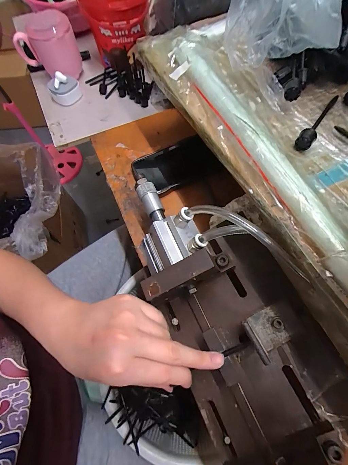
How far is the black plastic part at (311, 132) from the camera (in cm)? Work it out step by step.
Edge pixels: (338, 96), (296, 151)
Actual span ~ 6.8 cm
Apparent span = sqrt((338 - 296)**2 + (151 - 96)**2) = 69 px
Focal length ~ 230 px
Depth = focal length * actual span / apparent span = 230 * 6.8 / 69 = 22.7 cm
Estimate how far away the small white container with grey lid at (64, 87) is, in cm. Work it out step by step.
Edge pixels: (50, 79), (79, 100)
Actual span ~ 6.9 cm
Apparent span = sqrt((79 - 50)**2 + (100 - 79)**2) = 36 px
Depth = focal length * actual span / apparent span = 230 * 6.9 / 36 = 44.1 cm
